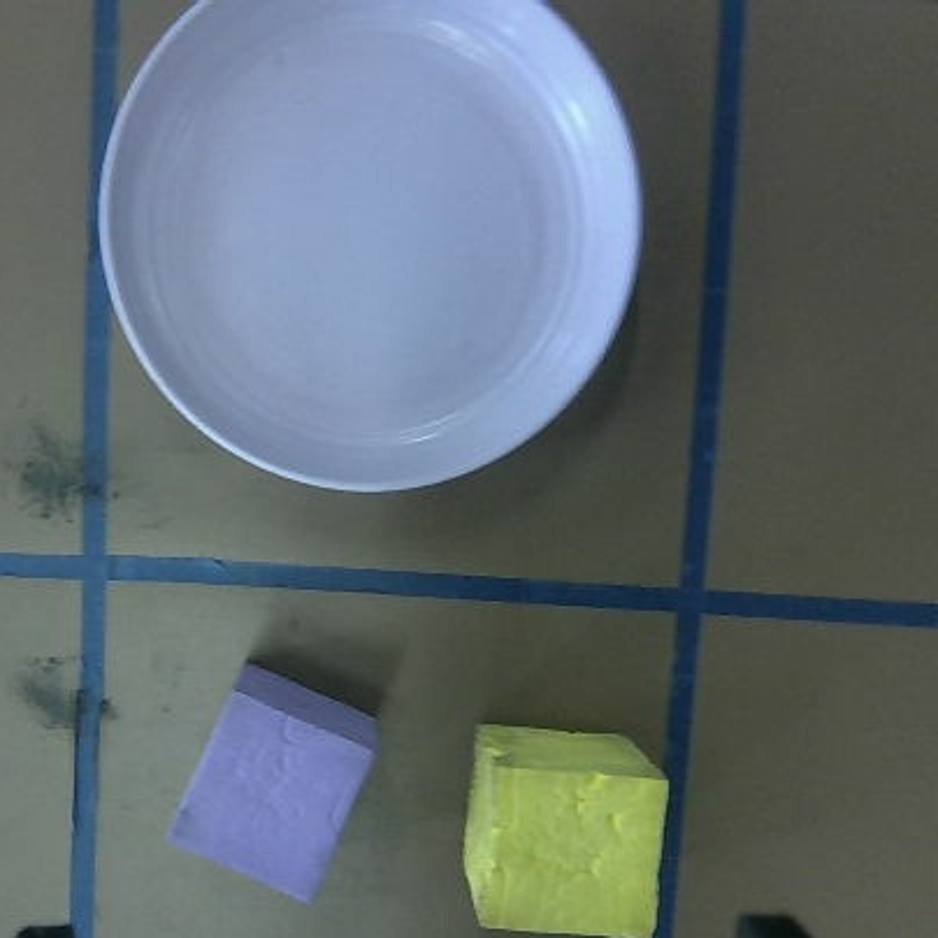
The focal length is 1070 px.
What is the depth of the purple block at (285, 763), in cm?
37.3
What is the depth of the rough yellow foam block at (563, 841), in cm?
38.4
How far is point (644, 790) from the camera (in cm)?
35.9
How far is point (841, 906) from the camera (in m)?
0.423
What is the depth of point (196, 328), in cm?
38.5
